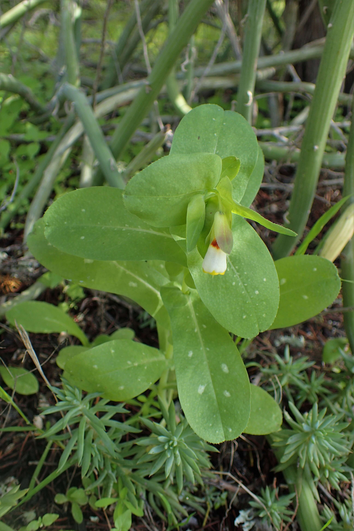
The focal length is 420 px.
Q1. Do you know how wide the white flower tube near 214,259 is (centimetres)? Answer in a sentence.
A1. From the image, the width of the white flower tube near 214,259 is estimated at 0.8 cm.

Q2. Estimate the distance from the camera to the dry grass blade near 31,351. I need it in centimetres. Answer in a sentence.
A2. Along the camera's viewing axis, the dry grass blade near 31,351 is 17.0 cm out.

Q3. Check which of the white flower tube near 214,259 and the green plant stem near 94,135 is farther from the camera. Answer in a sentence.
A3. Ranking the white flower tube near 214,259 and the green plant stem near 94,135 by depth, the farther comes out as the green plant stem.

